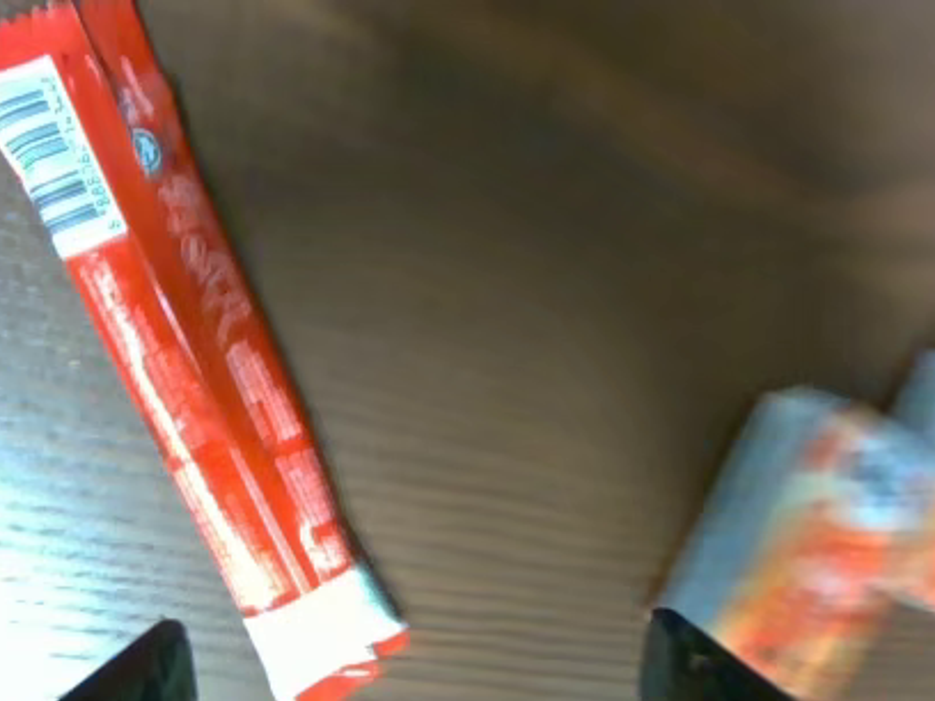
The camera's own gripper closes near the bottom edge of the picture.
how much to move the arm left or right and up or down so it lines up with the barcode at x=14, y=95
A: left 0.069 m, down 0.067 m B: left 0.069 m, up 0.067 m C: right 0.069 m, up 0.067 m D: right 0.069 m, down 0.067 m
B: left 0.069 m, up 0.067 m
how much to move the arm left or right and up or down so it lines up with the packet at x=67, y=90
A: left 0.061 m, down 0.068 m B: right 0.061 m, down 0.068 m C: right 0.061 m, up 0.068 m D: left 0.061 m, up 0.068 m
D: left 0.061 m, up 0.068 m
